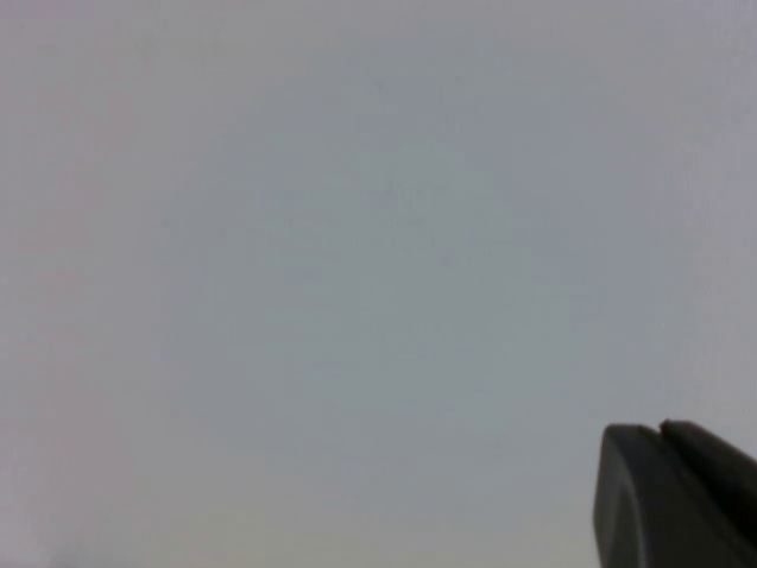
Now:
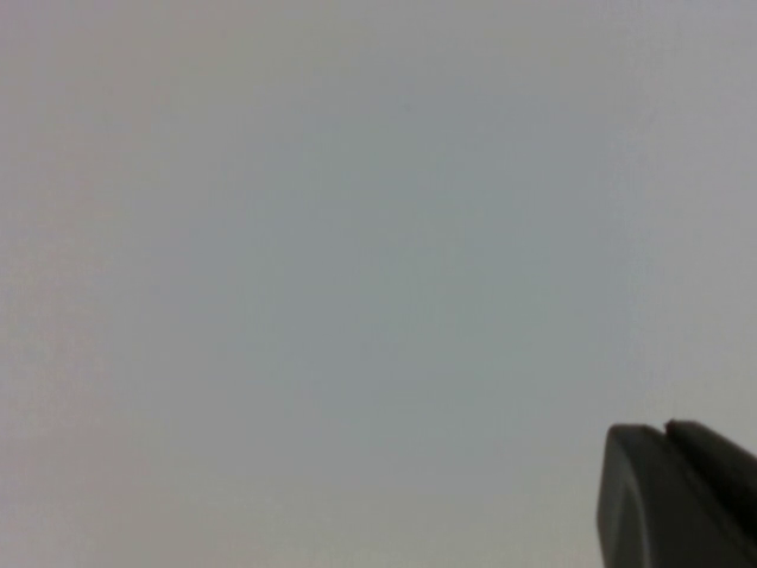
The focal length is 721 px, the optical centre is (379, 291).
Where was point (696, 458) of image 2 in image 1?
on the gripper
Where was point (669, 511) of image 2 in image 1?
on the gripper
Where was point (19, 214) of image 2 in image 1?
[49, 84]
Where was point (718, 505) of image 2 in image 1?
on the gripper
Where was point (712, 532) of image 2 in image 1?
on the gripper
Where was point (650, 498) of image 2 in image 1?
on the gripper
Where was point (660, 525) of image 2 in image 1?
on the gripper
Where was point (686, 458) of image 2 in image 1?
on the gripper
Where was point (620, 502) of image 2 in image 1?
on the gripper
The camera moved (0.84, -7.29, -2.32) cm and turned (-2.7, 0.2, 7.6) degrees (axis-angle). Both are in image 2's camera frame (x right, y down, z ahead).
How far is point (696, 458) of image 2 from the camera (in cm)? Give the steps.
Match in image 1: it moves with the camera, so can't triangulate
Depth ≈ 9.9 cm
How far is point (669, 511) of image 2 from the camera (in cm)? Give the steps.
Match in image 1: it moves with the camera, so can't triangulate
Depth ≈ 8.6 cm
